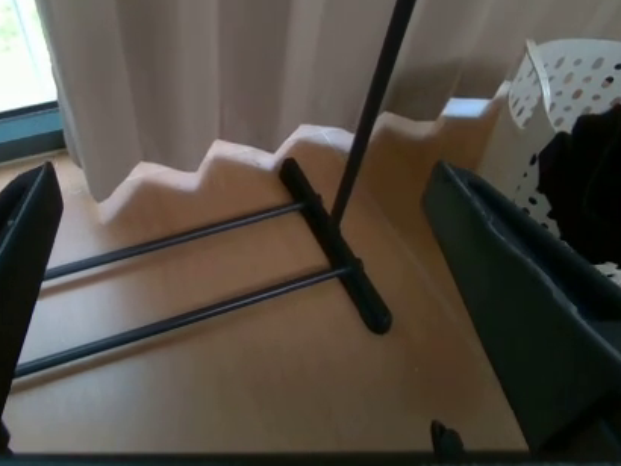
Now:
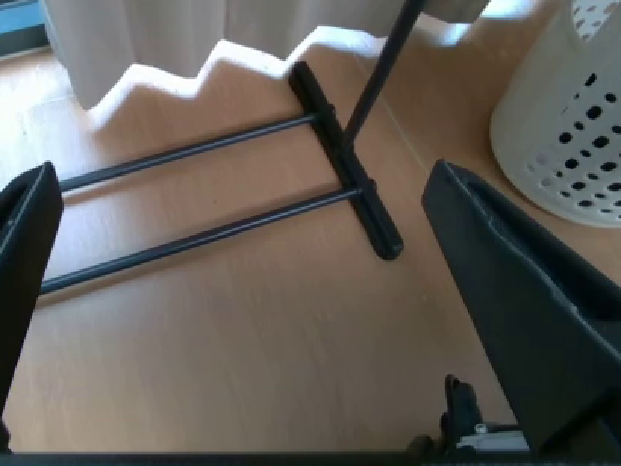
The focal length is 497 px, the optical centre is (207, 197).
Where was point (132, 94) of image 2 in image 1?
[139, 189]
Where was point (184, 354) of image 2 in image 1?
[184, 426]
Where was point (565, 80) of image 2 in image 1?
[514, 162]
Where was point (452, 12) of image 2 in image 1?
[416, 112]
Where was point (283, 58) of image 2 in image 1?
[272, 152]
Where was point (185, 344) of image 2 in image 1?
[186, 416]
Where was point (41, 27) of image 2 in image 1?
[60, 132]
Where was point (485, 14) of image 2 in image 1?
[445, 113]
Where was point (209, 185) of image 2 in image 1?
[208, 266]
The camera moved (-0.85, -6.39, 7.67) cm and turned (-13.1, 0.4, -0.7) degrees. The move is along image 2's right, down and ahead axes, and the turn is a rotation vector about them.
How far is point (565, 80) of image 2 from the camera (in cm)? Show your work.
In image 1: (514, 162)
Lens distortion: small
With the camera's turn undone = (514, 162) rotated by (13.1, -0.4, 0.7) degrees = (523, 48)
Parallax in x = 523 - 565 = -42 px
Pixels from centre = 523 - 207 = 316 px
Depth = (focal length × move right - pixels from centre × move ahead) / parallax = (497 × (-0.85) - 316 × 7.67) / (-42) = (-422.45 - 2423.72) / (-42) = -2846.17 / (-42) = 67.8 cm
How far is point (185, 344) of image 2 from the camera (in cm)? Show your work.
In image 1: (186, 416)
Lens distortion: small
With the camera's turn undone = (186, 416) rotated by (13.1, -0.4, 0.7) degrees = (182, 291)
Parallax in y = 291 - 344 = -53 px
Pixels from centre = 291 - 197 = 94 px
Depth = (focal length × move down - pixels from centre × move ahead) / parallax = (497 × (-6.39) - 94 × 7.67) / (-53) = (-3175.83 - 720.98) / (-53) = -3896.81 / (-53) = 73.5 cm
